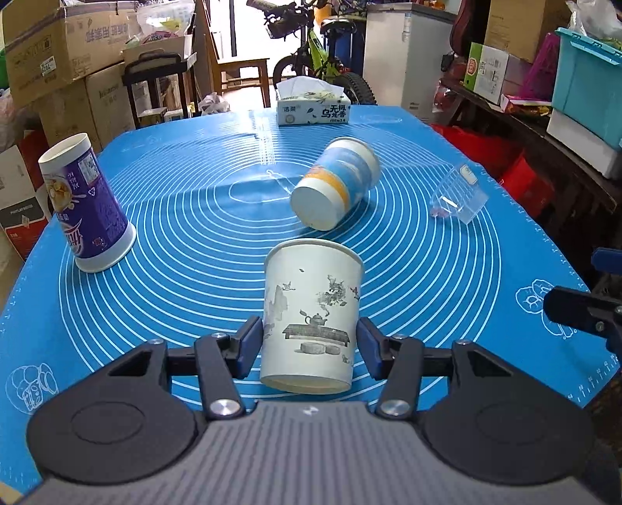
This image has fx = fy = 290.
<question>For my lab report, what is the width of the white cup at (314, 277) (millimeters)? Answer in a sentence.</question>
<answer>To fit around the white cup at (314, 277), the fingers should spread 50 millimeters.</answer>
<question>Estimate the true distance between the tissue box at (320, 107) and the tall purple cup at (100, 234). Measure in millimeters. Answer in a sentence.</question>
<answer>The tissue box at (320, 107) and the tall purple cup at (100, 234) sit about 413 millimeters from each other.</answer>
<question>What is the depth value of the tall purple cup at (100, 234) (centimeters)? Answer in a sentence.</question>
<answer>Looking through the camera, the tall purple cup at (100, 234) is about 22.1 centimeters away.</answer>
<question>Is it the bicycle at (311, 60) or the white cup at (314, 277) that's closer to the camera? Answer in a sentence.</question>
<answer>From the camera's viewpoint, the closer of the bicycle at (311, 60) and the white cup at (314, 277) is the white cup.</answer>
